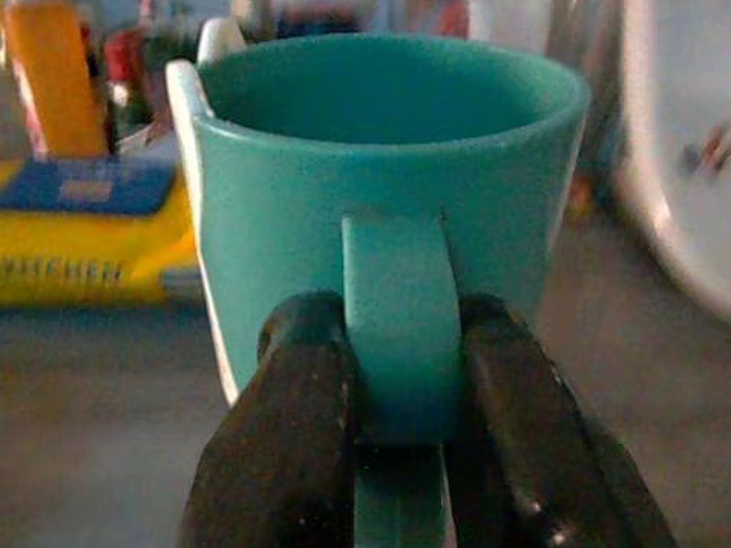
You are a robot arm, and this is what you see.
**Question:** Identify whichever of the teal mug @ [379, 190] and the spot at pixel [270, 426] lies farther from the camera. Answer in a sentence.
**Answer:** Of the pair the teal mug @ [379, 190] and the spot at pixel [270, 426], the one farther out is the teal mug @ [379, 190].

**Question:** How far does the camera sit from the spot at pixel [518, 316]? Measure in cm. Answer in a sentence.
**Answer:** The spot at pixel [518, 316] has a depth from the camera of 8.5 cm.

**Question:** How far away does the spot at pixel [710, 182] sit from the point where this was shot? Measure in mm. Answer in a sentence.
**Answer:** Along the camera's viewing axis, the spot at pixel [710, 182] is 311 mm out.

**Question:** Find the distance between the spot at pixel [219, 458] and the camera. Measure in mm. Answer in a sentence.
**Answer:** The depth of the spot at pixel [219, 458] is 61 mm.

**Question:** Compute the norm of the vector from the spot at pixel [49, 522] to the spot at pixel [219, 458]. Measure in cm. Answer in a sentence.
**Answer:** A straight line from the spot at pixel [49, 522] to the spot at pixel [219, 458] would be 19.1 cm long.

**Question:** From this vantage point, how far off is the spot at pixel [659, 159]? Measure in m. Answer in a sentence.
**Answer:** The estimated depth of the spot at pixel [659, 159] from the camera is 0.319 m.

